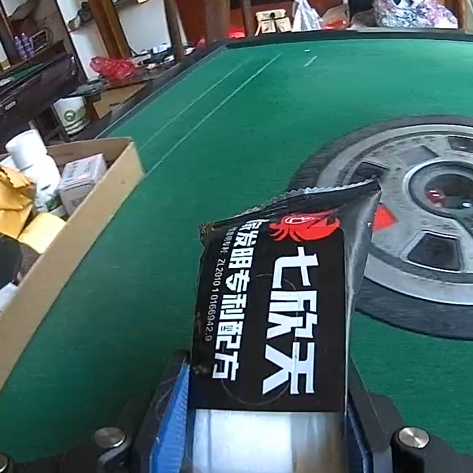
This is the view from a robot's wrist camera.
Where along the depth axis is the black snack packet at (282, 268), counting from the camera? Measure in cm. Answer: 12.0
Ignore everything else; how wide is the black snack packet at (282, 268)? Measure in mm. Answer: 47
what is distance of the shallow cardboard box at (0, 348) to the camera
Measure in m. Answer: 0.207
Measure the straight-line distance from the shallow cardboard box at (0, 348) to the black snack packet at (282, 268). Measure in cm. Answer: 19.4
